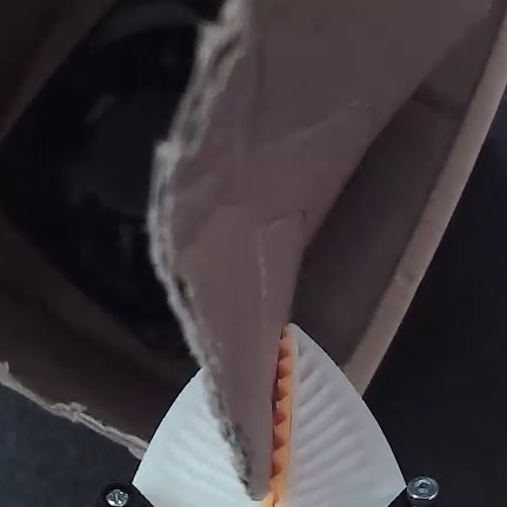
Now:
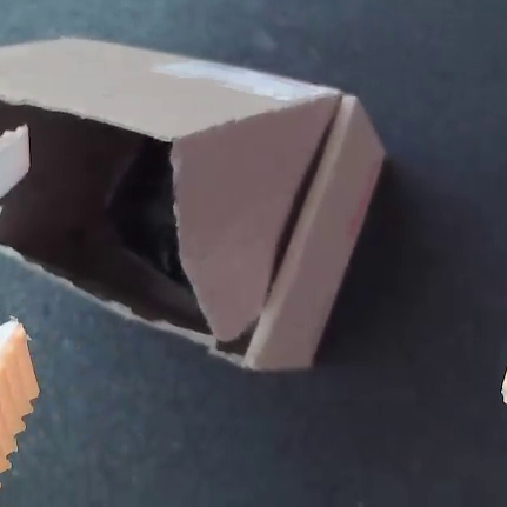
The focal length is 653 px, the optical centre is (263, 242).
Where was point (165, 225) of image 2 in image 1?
[90, 191]
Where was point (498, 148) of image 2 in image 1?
out of view
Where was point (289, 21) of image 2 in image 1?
out of view
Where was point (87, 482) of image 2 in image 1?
out of view
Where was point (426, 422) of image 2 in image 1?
out of view
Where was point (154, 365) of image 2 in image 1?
[53, 421]
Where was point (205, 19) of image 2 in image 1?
out of view
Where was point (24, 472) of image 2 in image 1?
out of view
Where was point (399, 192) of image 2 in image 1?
[496, 186]
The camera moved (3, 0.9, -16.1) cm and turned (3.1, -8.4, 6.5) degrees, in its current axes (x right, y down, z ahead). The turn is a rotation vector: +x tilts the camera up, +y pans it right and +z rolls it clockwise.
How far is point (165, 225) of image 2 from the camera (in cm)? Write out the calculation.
In image 1: (90, 191)
Lens distortion: too large to triangulate
Estimated depth ≈ 37.8 cm
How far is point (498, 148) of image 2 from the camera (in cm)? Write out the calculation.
In image 1: out of view, so can't triangulate
Estimated depth ≈ 33.9 cm
